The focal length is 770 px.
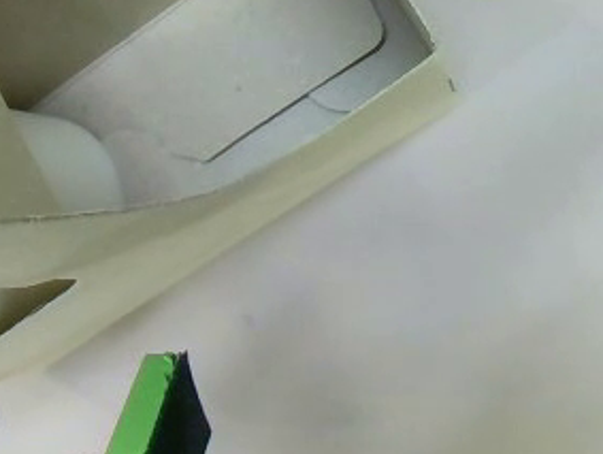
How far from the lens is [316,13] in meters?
0.248

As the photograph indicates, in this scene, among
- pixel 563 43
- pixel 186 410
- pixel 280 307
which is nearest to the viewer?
pixel 186 410

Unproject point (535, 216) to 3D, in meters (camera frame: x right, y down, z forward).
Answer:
(0.072, -0.003, 0.232)

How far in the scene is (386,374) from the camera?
244 millimetres

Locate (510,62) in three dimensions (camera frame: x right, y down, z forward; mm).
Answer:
(65, -51, 233)

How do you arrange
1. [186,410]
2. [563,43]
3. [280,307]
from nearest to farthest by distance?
[186,410]
[563,43]
[280,307]

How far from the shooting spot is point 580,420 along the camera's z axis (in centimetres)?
22.9

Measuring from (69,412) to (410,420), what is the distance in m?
0.124

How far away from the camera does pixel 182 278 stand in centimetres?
25.7

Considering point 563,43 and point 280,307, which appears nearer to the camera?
point 563,43

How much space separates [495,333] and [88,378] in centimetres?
14.3

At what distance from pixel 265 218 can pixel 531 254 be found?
0.083 meters

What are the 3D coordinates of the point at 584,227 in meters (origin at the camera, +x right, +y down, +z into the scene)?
(0.087, 0.001, 0.228)

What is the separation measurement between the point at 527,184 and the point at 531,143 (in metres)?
0.013

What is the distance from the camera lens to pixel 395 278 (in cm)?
24.3

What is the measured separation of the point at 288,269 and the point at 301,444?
0.058m

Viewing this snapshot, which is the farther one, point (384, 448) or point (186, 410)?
point (384, 448)

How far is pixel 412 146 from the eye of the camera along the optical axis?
24.1 cm

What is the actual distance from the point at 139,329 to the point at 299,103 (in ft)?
0.312

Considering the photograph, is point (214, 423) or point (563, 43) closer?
point (563, 43)

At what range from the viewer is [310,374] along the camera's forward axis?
25.0 cm

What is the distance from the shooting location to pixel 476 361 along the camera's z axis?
237mm

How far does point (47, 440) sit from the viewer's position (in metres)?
0.274
